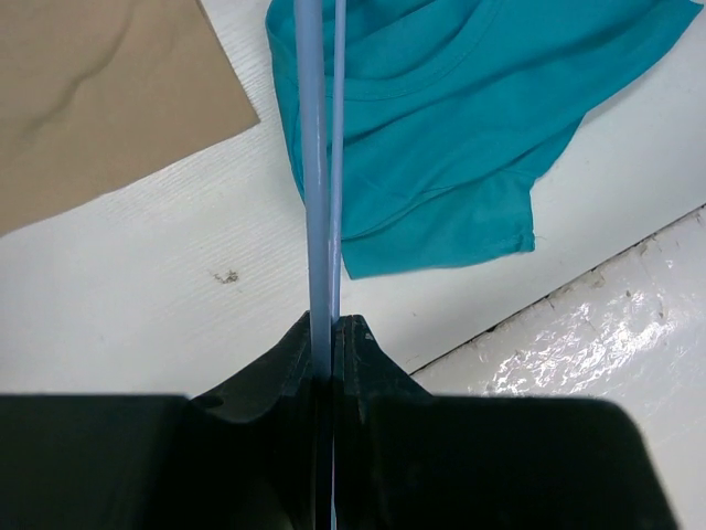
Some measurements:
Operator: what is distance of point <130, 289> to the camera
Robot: Roughly 322 mm.
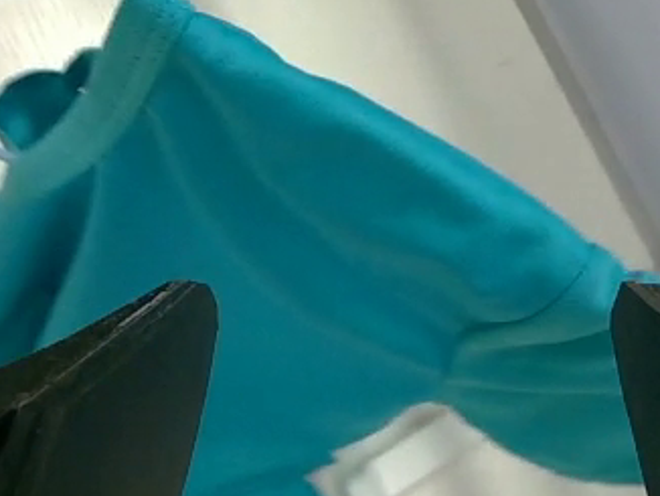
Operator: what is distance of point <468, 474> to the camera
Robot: Roughly 585 mm.
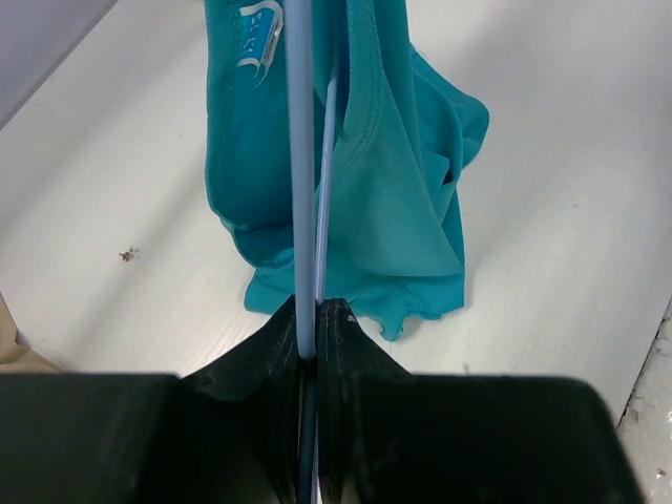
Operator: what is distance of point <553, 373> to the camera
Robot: Roughly 319 mm.
